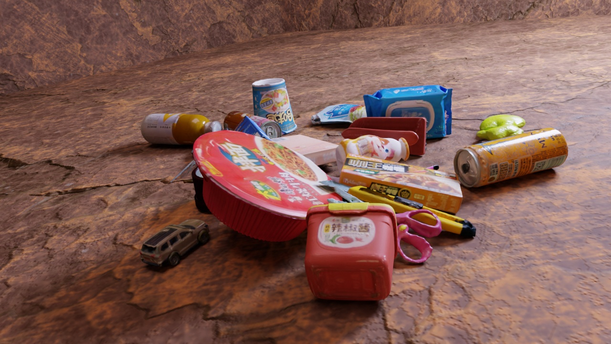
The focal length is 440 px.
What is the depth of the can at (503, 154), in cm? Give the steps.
Edges: (454, 171), (566, 143)
True span parallel to the image plane ~ 16.1 cm
Span in the image = sqrt((566 - 454)**2 + (171 - 143)**2) = 115 px
Depth = focal length * true span / span in the image = 440 * 16.1 / 115 = 61.6 cm
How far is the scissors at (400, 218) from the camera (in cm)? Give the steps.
Edges: (332, 181), (420, 263)
True span parallel to the image plane ~ 13.6 cm
Span in the image = sqrt((420 - 332)**2 + (263 - 181)**2) = 120 px
Depth = focal length * true span / span in the image = 440 * 13.6 / 120 = 49.9 cm
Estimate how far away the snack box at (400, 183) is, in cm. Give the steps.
Edges: (343, 164), (462, 196)
True span parallel to the image plane ~ 16.3 cm
Span in the image = sqrt((462 - 343)**2 + (196 - 164)**2) = 123 px
Depth = focal length * true span / span in the image = 440 * 16.3 / 123 = 58.3 cm
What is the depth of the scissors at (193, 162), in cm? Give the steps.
Edges: (218, 121), (172, 182)
True span parallel to the image plane ~ 14.4 cm
Span in the image = sqrt((218 - 172)**2 + (182 - 121)**2) = 76 px
Depth = focal length * true span / span in the image = 440 * 14.4 / 76 = 83.4 cm
